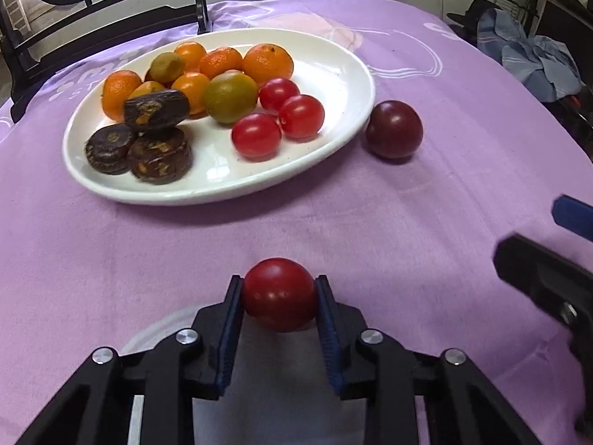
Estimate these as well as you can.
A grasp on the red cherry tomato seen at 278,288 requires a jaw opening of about one inch.
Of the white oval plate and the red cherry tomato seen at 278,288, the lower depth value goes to the red cherry tomato.
